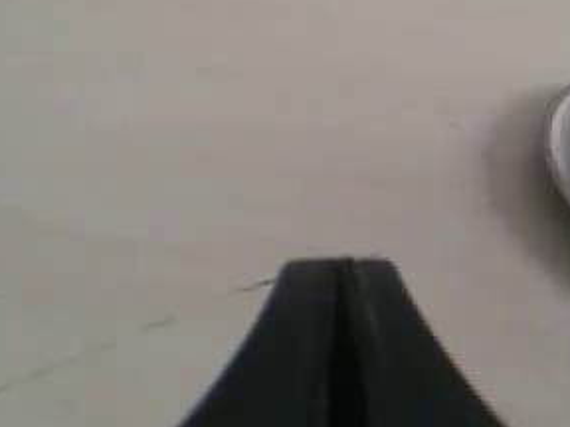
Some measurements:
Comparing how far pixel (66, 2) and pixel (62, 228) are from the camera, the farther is pixel (66, 2).
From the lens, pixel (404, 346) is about 3.8 inches away.
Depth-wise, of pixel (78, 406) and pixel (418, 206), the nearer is pixel (78, 406).
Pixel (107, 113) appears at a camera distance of 19.1 inches.
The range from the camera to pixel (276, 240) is 16.7 inches.
